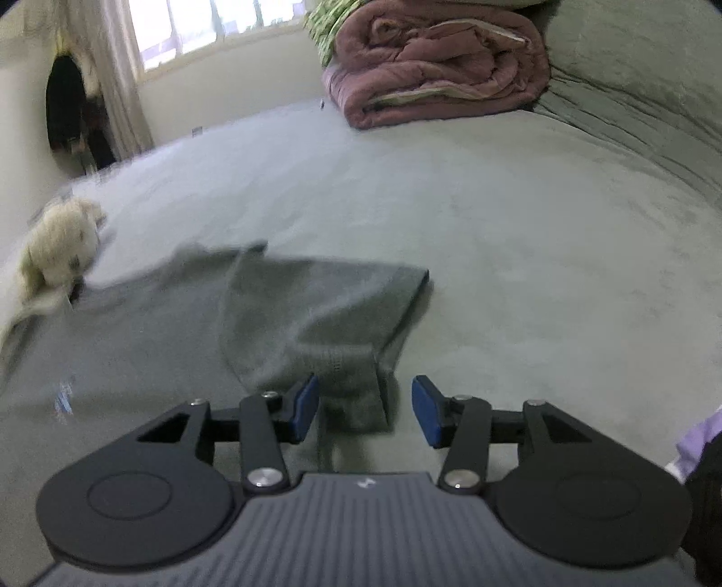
- Please report the distance between the lens and pixel x=401, y=289.
[A] 24 centimetres
[B] 45 centimetres
- [A] 24 centimetres
- I want to know how far pixel x=122, y=227 is from pixel x=206, y=494.
[A] 21 centimetres
[B] 111 centimetres
[C] 63 centimetres
[D] 36 centimetres
- [C] 63 centimetres
- Report the depth value at pixel x=328, y=519.
[A] 10 centimetres
[B] 5 centimetres
- [B] 5 centimetres
- What's the distance between pixel x=558, y=142 and pixel x=401, y=289?
[A] 83 centimetres
[B] 45 centimetres
- [B] 45 centimetres
- farther from camera: pixel x=449, y=395 than pixel x=206, y=494?
[A] No
[B] Yes
- [B] Yes
